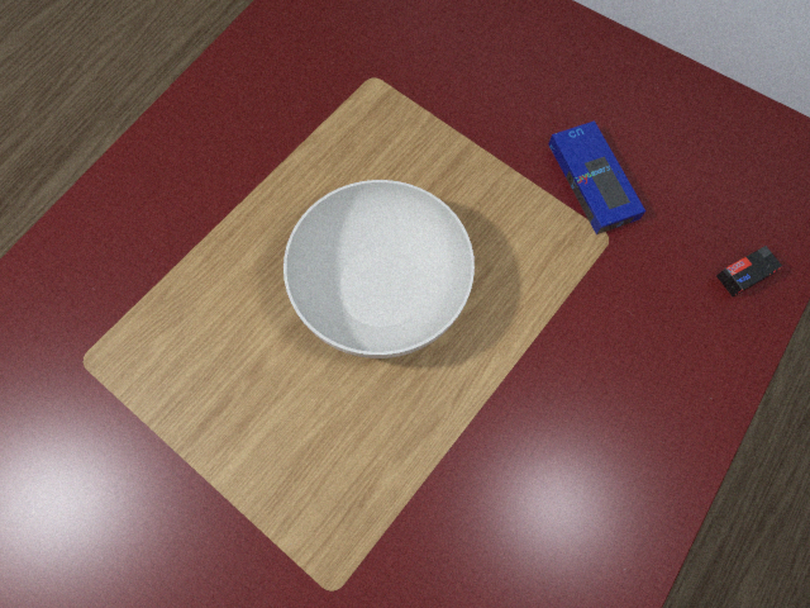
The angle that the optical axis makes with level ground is 70 deg.
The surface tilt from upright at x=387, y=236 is 60 deg.
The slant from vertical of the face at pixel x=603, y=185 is 90 deg.
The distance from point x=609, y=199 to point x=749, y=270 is 193 mm.
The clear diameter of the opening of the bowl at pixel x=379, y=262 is 216 mm.
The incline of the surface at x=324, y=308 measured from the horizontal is 36 deg.
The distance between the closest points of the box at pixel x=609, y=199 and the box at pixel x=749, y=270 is 120 mm.
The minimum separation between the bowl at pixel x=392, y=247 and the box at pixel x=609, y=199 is 185 mm.
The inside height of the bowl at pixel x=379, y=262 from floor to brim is 74 mm.
